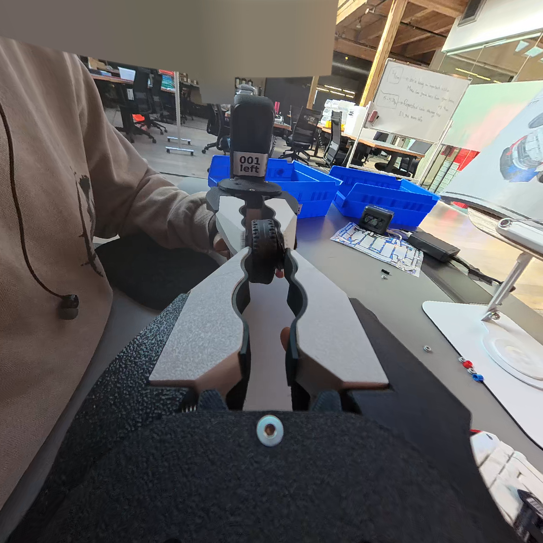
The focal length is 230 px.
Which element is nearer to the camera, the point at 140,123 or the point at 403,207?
the point at 403,207

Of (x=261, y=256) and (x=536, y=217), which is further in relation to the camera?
(x=536, y=217)

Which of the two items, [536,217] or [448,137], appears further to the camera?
[448,137]

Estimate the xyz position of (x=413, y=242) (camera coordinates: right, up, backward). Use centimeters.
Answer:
(36.8, 7.4, -59.1)

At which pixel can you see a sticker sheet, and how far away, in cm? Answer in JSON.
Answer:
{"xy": [379, 247], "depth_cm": 55.9}

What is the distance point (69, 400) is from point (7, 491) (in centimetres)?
5.8

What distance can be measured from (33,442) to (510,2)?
6556 mm

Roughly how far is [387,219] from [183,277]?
53.0 centimetres

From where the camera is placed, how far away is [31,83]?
18.7cm

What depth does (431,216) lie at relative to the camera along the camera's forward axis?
11.543ft

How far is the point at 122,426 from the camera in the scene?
54 mm

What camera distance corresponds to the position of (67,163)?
22.0 cm

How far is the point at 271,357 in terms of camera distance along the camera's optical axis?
25.9 cm

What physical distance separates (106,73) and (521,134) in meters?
5.185

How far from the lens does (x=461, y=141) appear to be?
411.6 centimetres

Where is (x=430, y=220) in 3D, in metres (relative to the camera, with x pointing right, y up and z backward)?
(2.308, 0.743, -3.299)

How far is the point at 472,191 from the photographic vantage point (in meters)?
0.330

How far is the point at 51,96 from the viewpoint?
0.210 m
